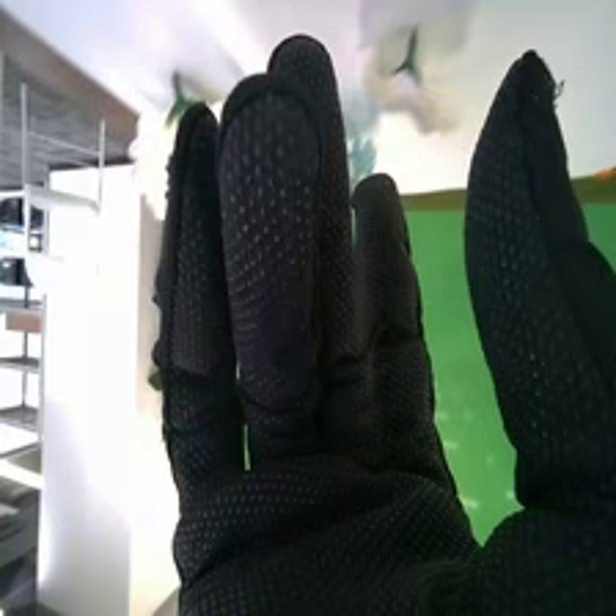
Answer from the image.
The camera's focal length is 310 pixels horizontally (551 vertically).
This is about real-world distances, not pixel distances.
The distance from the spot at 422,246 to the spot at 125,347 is 2.59 m.
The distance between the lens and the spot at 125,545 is 2.64 m.
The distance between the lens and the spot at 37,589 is 2.84 m.
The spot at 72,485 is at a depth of 2.75 m.
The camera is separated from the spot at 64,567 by 2.75 m.
